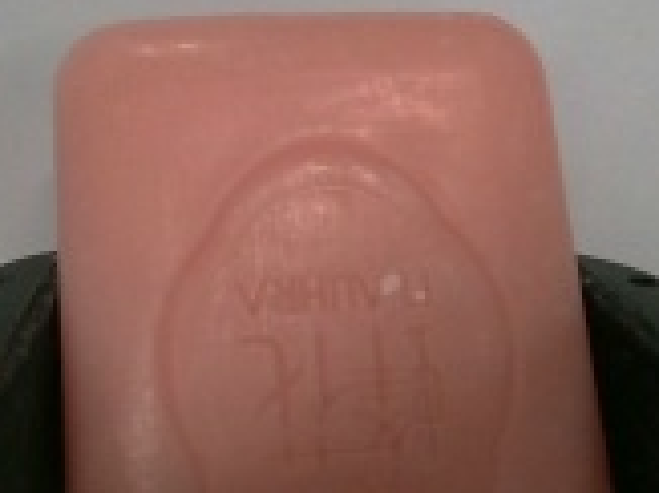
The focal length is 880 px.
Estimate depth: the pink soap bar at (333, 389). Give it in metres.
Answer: 0.077 metres
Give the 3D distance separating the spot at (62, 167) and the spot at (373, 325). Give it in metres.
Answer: 0.033 metres
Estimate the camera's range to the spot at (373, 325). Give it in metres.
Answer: 0.079 metres
